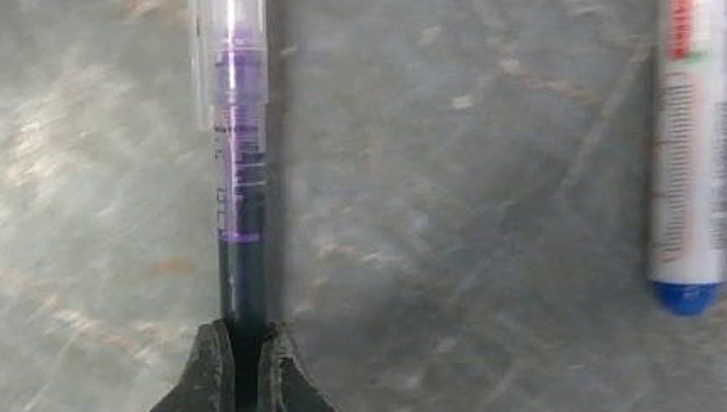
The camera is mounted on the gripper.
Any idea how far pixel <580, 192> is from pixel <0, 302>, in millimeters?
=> 124 millimeters
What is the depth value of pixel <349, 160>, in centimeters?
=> 15 centimeters
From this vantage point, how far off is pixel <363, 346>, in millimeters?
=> 155 millimeters
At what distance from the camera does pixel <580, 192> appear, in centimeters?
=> 16 centimeters
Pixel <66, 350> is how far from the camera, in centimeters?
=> 15 centimeters
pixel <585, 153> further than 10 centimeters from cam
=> yep
